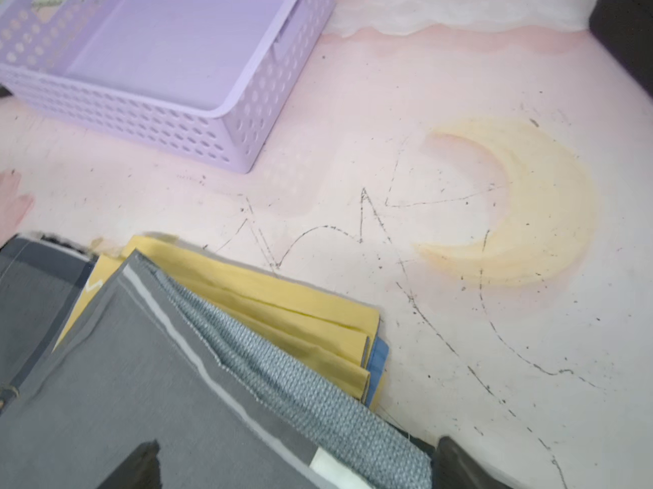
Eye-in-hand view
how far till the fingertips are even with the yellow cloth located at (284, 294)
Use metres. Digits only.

0.167

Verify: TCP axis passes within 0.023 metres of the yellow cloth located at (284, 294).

no

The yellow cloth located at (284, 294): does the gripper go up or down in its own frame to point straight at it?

down

